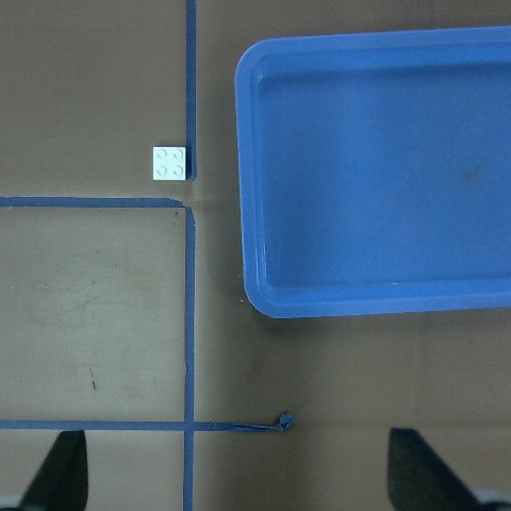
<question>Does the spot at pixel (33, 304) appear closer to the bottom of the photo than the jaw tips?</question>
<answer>No.</answer>
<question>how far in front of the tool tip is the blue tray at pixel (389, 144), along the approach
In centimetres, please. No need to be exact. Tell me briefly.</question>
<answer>About 35 cm along the axis.</answer>
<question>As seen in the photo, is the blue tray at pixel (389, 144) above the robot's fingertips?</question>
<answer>Yes.</answer>
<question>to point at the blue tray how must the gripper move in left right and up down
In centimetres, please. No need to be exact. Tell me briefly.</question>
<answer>Jog 18 cm right and 14 cm up.</answer>
